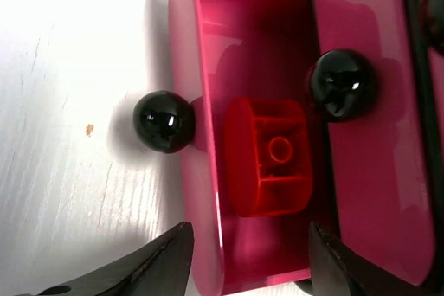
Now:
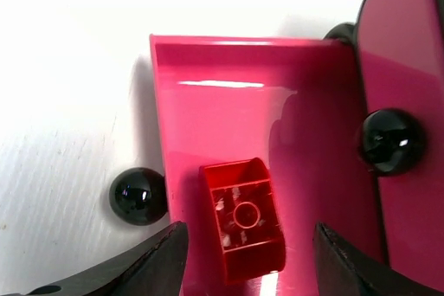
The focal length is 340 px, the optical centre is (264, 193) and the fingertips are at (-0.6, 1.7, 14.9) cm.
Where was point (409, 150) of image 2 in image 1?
[361, 93]
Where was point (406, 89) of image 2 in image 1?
[359, 31]
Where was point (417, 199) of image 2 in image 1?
[367, 147]
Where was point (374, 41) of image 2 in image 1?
out of view
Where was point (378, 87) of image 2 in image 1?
[330, 28]
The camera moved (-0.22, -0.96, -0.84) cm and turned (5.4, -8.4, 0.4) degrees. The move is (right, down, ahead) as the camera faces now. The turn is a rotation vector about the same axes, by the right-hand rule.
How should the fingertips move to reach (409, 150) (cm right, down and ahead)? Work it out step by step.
Same point in image 1: (361, 93)
Lens distortion: small
Without the rotation = (361, 93) rotated by (-5.4, 8.4, -0.4) degrees = (414, 122)
Parallax in y = 122 - 150 = -28 px
Pixels from centre = 122 - 193 = -71 px
Depth = (focal length * move down - pixels from centre * move ahead) / parallax = (340 * (-0.96) - (-71) * (-0.84)) / (-28) = (-326.4 - 59.64) / (-28) = -386.04 / (-28) = 13.8 cm
Right of the camera = (x - centre x) * depth / focal length = (409 - 264) * 13.8 / 340 = 5.9 cm
Down from the camera = (y - centre y) * depth / focal length = (150 - 193) * 13.8 / 340 = -1.7 cm
From the fingertips = (right, down, depth) - fingertips = (5.9, -1.7, 13.8) - (-0.6, 1.7, 14.9) = (6.5, -3.4, -1.1) cm
Would closing now pinch that exact spot? no
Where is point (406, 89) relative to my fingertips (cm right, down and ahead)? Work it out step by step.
Same point in image 1: (359, 31)
Lens distortion: small
Without the rotation = (359, 31) rotated by (-5.4, 8.4, -0.4) degrees = (409, 61)
Parallax in y = 61 - 89 = -28 px
Pixels from centre = 61 - 193 = -132 px
Depth = (focal length * move down - pixels from centre * move ahead) / parallax = (340 * (-0.96) - (-132) * (-0.84)) / (-28) = (-326.4 - 110.88) / (-28) = -437.28 / (-28) = 15.6 cm
Right of the camera = (x - centre x) * depth / focal length = (406 - 264) * 15.6 / 340 = 6.5 cm
Down from the camera = (y - centre y) * depth / focal length = (89 - 193) * 15.6 / 340 = -4.8 cm
From the fingertips = (right, down, depth) - fingertips = (6.5, -4.8, 15.6) - (-0.6, 1.7, 14.9) = (7.1, -6.5, 0.7) cm
Would closing now pinch that exact spot? no
